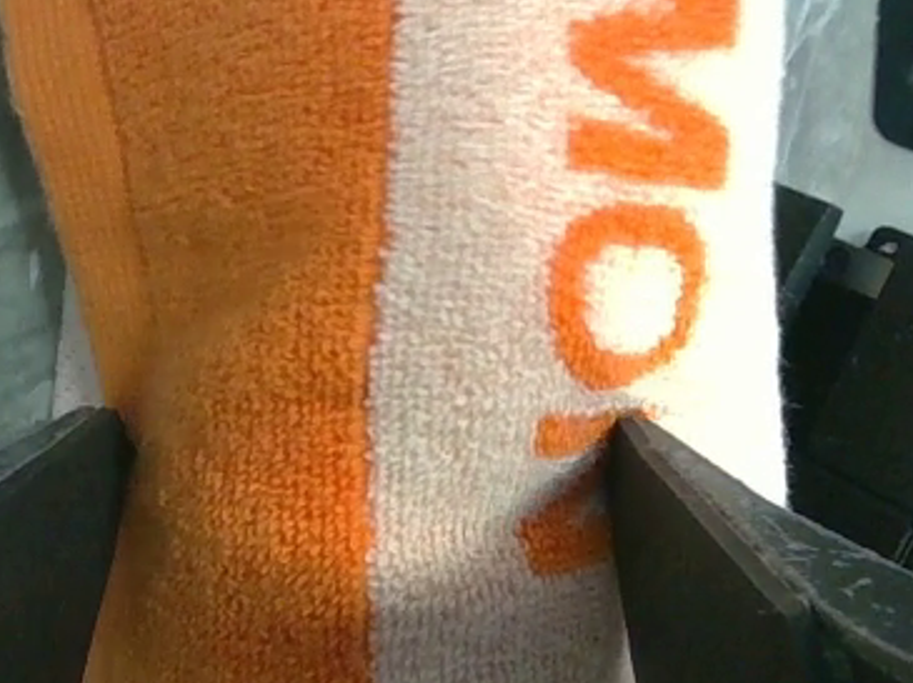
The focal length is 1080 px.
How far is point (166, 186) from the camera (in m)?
0.13
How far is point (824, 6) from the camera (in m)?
0.41
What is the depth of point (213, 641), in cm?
12.7
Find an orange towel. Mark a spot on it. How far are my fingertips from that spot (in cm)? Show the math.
Where the fingertips would meet: at (357, 434), depth ~ 14.9 cm
Orange towel: at (393, 43), depth ~ 12.9 cm
Forward = object depth - fingertip depth = 12.9 - 14.9 = -2.0 cm
Right of the fingertips ~ 0.5 cm
Down from the fingertips ~ -4.9 cm
Total distance = sqrt(forward**2 + right**2 + down**2) = sqrt((-2.0)**2 + 0.5**2 + (-4.9)**2) = 5.3 cm
